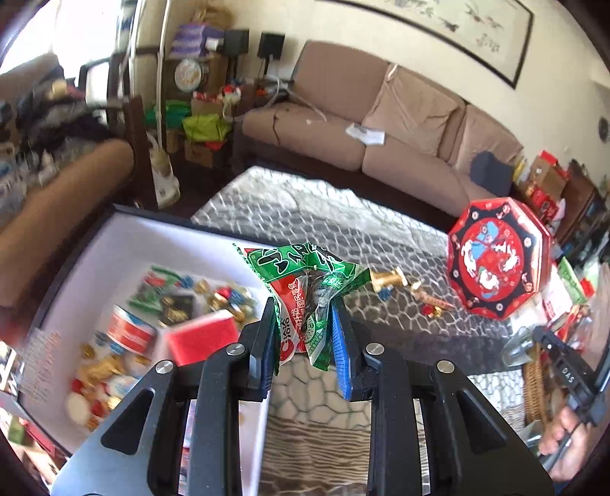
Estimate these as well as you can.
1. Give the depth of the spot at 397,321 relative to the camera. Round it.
16 inches
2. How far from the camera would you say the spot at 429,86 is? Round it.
44 inches
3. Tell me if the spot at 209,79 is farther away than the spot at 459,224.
yes
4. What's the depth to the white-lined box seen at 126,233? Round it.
12 inches
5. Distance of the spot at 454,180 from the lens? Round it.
42 inches
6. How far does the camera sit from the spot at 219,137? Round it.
47 inches
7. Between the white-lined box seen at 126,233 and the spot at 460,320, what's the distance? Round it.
27 inches
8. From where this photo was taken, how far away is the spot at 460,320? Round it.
17 inches
